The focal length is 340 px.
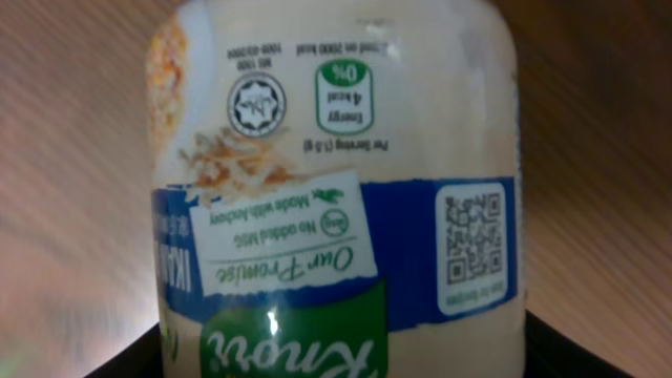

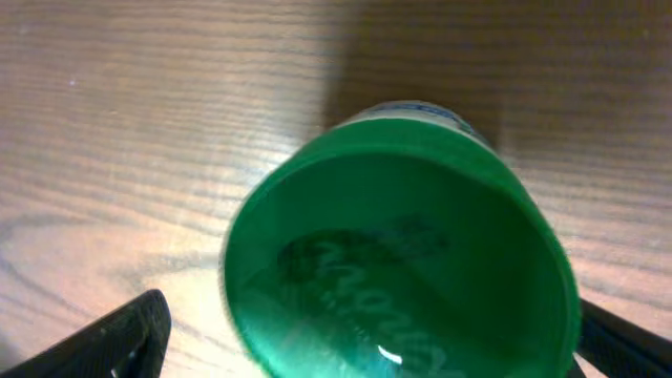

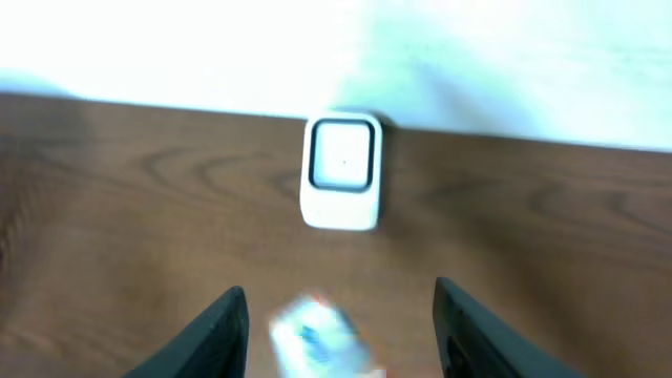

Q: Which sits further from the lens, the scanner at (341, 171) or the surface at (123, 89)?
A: the surface at (123, 89)
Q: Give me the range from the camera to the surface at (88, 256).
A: about 43.9 cm
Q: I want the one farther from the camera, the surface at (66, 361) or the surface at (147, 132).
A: the surface at (147, 132)
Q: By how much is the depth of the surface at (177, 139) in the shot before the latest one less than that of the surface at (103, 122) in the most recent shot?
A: 36.7 cm
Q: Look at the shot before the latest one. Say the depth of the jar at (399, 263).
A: about 6.6 cm
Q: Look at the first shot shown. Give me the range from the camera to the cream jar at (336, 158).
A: about 5.1 cm
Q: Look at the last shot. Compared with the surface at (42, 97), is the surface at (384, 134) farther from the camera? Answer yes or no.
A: no
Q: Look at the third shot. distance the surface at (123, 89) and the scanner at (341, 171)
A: about 37.2 cm
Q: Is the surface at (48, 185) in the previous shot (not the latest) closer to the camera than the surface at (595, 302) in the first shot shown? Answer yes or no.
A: no
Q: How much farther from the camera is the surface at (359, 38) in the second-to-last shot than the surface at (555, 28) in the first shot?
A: 2.4 cm
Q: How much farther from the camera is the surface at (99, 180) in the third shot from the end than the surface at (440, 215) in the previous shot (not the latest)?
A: 7.7 cm
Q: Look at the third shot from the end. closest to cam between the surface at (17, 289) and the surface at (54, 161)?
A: the surface at (54, 161)
